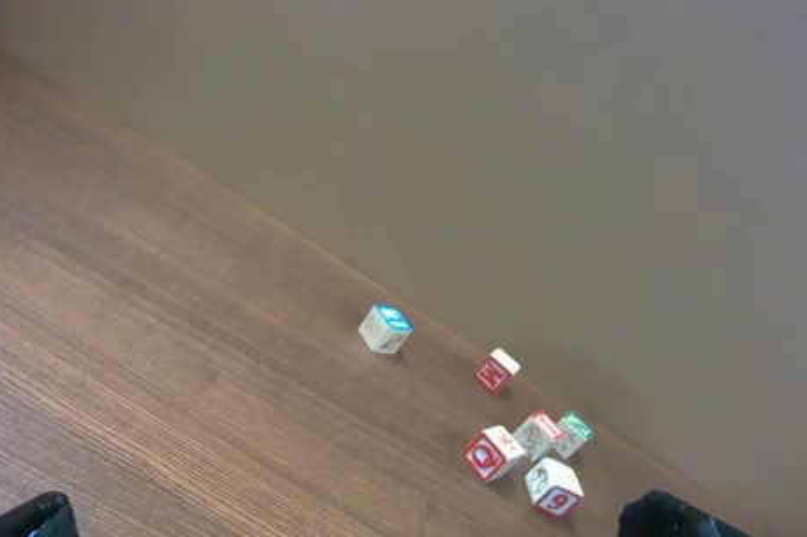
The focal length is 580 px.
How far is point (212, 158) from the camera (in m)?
0.61
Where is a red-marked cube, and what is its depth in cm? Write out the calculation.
Pixel: (493, 453)
Edges: (473, 469), (511, 437)
Size in the image = sqrt((511 - 473)^2 + (469 - 437)^2) = 50 px
Physical size ≈ 3.8 cm
Distance from the camera = focal length * physical size / size in the image = 580 * 3.8 / 50 = 44.1 cm
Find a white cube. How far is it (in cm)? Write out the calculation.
Pixel: (384, 329)
Edges: (370, 347), (400, 310)
Size in the image = sqrt((400 - 370)^2 + (347 - 310)^2) = 48 px
Physical size ≈ 4.4 cm
Distance from the camera = focal length * physical size / size in the image = 580 * 4.4 / 48 = 53.2 cm
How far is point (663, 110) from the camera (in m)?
0.53
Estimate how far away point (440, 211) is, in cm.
59.5
